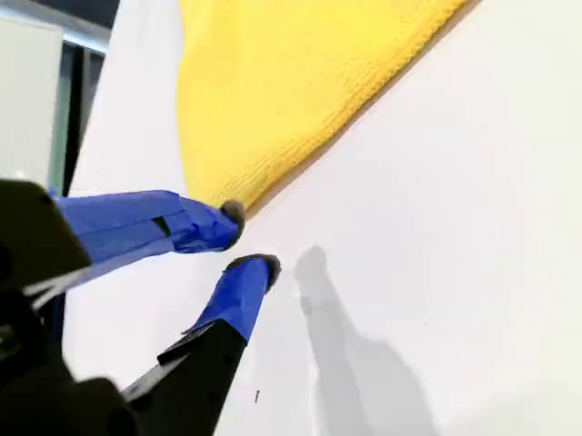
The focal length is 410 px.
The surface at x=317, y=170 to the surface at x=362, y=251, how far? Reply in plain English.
The distance of the surface at x=317, y=170 from the surface at x=362, y=251 is about 0.046 metres.
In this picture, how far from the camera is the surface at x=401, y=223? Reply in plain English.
From where the picture was taken, the surface at x=401, y=223 is about 0.147 metres away.
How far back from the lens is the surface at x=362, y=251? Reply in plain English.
The camera is separated from the surface at x=362, y=251 by 0.159 metres.
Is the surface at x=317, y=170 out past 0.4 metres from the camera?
Nope
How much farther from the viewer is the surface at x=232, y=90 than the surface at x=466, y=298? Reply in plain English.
The depth gap between the surface at x=466, y=298 and the farther surface at x=232, y=90 is 0.126 metres.
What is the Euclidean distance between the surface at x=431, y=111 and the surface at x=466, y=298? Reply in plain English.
distance from the surface at x=431, y=111 to the surface at x=466, y=298 is roughly 0.064 metres
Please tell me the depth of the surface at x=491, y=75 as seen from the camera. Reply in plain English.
Seen from the camera, the surface at x=491, y=75 lies at a depth of 0.129 metres.
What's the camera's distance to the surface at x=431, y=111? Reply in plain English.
As far as I can tell, the surface at x=431, y=111 is 0.144 metres from the camera.
